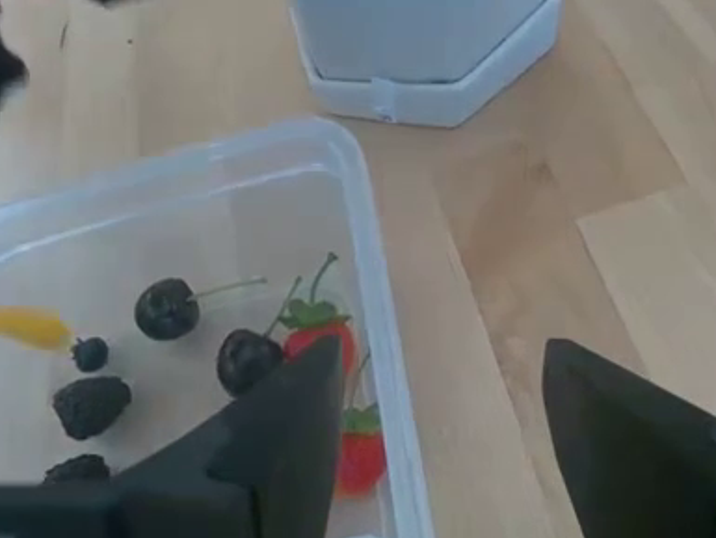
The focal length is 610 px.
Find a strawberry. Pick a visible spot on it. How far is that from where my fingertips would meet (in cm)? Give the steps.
Where the fingertips would meet: pixel (445, 387), depth ≈ 10.9 cm
Strawberry: pixel (363, 451), depth ≈ 19.7 cm
Forward = object depth - fingertip depth = 19.7 - 10.9 = 8.8 cm
Right of the fingertips ≈ -1.8 cm
Down from the fingertips ≈ 3.6 cm
Distance = √(forward² + right² + down²) = √(8.8² + (-1.8)² + 3.6²) = 9.7 cm
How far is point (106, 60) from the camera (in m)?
0.358
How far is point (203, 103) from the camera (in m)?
0.320
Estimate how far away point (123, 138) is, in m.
0.322
